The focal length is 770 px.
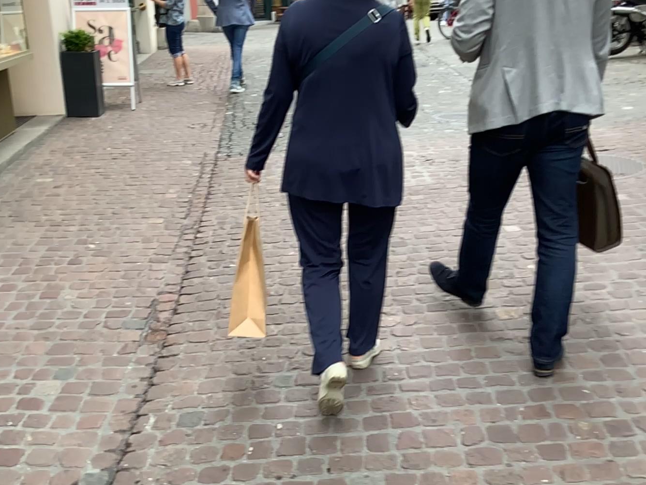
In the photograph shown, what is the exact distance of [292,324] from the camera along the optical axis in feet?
11.2

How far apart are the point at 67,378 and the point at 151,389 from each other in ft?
1.17

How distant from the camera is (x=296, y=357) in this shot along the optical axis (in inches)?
121

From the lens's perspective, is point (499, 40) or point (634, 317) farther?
point (634, 317)

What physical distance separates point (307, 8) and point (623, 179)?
3191mm

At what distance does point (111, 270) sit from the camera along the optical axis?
407 centimetres

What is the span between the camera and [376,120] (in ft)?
7.89

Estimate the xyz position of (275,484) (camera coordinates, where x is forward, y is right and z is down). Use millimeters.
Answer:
(2316, -143, 714)

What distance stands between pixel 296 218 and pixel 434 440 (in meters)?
0.83

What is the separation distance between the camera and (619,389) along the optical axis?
2.62m

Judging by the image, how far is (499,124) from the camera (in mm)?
2576

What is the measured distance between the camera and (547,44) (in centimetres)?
245

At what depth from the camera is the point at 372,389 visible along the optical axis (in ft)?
9.12

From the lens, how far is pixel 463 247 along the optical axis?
10.1ft

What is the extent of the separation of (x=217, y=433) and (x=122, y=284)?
150 centimetres

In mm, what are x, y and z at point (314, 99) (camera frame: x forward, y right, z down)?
(2429, -26, -454)

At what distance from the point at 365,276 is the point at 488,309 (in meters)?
0.79

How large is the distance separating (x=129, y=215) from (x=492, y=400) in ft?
9.84

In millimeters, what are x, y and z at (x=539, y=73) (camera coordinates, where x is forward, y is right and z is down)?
(2480, 703, -547)
